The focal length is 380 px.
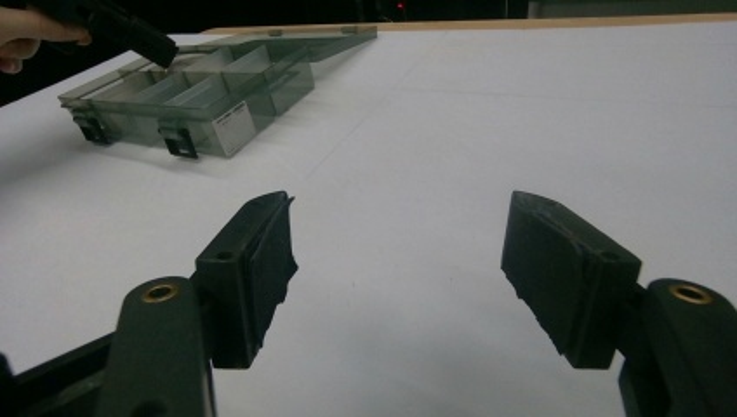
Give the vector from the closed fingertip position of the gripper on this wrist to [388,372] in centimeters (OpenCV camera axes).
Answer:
(-0.1, 5.6, 3.0)

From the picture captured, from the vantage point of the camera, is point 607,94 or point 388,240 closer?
point 388,240

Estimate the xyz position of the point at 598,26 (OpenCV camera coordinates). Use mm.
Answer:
(227, -179, 369)

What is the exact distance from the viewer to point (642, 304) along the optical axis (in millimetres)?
67

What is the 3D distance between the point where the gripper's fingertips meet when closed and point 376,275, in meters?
0.070

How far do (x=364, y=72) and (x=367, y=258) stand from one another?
0.245 meters

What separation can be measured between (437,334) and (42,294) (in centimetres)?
21.2

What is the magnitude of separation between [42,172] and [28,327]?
192 mm

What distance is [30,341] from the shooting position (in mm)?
181

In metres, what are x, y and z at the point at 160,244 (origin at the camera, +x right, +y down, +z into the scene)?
(-0.121, 0.021, 0.220)

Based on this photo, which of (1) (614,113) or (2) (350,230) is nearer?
(2) (350,230)

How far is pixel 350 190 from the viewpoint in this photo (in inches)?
9.06

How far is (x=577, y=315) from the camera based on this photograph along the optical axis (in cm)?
7.4

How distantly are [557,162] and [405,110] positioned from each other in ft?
0.404

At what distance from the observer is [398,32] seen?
451mm

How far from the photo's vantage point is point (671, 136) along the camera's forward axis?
0.222 meters

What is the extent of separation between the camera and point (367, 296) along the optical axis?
17.0 cm

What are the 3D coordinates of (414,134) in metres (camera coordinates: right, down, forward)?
(0.033, -0.052, 0.267)

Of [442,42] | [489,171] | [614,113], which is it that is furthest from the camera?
[442,42]

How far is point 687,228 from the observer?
0.171m

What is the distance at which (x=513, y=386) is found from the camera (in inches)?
5.18

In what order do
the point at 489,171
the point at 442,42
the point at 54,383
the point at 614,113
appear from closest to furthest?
the point at 54,383
the point at 489,171
the point at 614,113
the point at 442,42

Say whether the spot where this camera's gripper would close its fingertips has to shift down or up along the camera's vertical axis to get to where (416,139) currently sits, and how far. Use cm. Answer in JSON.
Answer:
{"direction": "up", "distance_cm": 5.4}

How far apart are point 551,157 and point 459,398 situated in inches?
6.10

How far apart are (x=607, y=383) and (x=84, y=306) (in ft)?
0.775

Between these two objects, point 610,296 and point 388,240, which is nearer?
point 610,296

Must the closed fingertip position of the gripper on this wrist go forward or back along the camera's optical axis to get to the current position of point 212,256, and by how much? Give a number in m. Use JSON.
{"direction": "back", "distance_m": 0.042}
